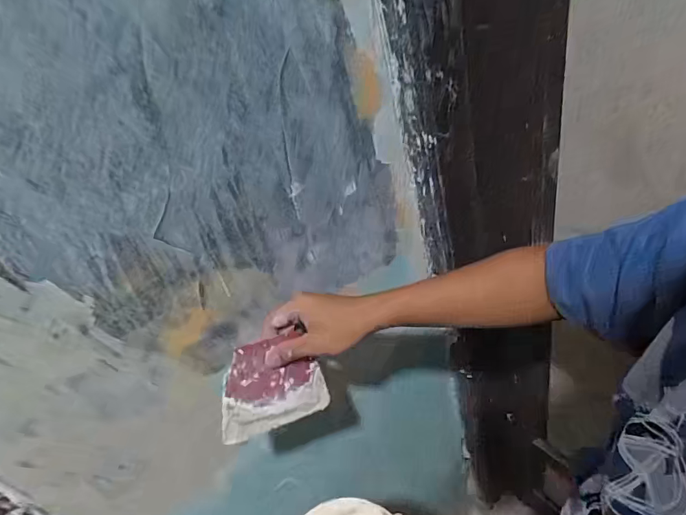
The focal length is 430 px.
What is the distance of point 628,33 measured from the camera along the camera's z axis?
0.380 m

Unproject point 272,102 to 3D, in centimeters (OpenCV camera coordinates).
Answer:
(-7.2, -16.4, 46.1)

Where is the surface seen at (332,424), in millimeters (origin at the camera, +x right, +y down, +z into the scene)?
(-16, 279, 716)

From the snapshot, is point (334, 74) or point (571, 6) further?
point (334, 74)

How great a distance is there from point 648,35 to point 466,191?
27.7 cm

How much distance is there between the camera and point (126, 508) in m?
0.533

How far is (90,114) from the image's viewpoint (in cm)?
37.5

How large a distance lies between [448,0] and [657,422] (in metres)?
0.454

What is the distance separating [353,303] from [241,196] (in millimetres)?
171

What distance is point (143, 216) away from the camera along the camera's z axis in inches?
16.98

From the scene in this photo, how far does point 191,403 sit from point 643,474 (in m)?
0.467

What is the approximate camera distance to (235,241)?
1.632 ft

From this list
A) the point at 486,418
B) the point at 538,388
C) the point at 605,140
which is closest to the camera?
the point at 605,140

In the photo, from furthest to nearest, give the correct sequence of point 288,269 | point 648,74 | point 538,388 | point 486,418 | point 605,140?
point 486,418 > point 538,388 > point 288,269 > point 605,140 > point 648,74

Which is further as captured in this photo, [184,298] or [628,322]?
[184,298]

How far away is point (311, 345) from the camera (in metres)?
0.480

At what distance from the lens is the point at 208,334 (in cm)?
51.7

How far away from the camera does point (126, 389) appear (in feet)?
1.575

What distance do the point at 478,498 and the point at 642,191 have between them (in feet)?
3.606

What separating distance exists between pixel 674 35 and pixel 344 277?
451mm

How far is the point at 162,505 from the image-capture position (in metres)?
0.560

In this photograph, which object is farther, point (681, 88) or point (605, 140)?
point (605, 140)

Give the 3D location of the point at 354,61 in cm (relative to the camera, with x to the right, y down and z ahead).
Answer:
(1.6, -23.0, 50.3)
